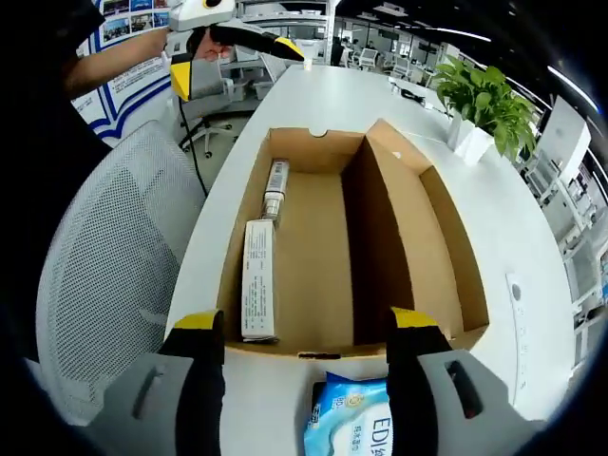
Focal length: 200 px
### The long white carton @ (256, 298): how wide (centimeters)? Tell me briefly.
The physical width of the long white carton @ (256, 298) comes out to 2.8 centimeters.

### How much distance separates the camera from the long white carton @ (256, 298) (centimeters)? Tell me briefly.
The camera sees the long white carton @ (256, 298) at a depth of 16.0 centimeters.

